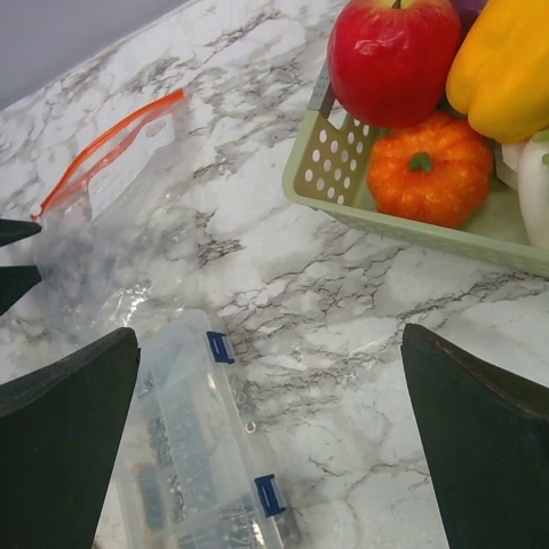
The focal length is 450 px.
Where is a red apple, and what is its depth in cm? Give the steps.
Position in the image: (391, 52)
Edge pixels: (328, 64), (450, 64)
Apparent size = 450 − 328 = 122 px
Real size ≈ 7.0 cm
Depth = focal length × real size ÷ apparent size = 450 × 7.0 ÷ 122 = 25.8 cm
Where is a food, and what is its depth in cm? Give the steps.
Position in the image: (429, 170)
Edge pixels: (371, 154), (488, 178)
Apparent size = √((488 − 371)² + (178 − 154)²) = 119 px
Real size ≈ 7.6 cm
Depth = focal length × real size ÷ apparent size = 450 × 7.6 ÷ 119 = 28.7 cm
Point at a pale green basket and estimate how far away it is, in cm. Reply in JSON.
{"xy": [325, 170], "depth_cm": 32.2}
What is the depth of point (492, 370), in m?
0.097
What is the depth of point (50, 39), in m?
0.634
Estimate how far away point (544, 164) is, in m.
0.236
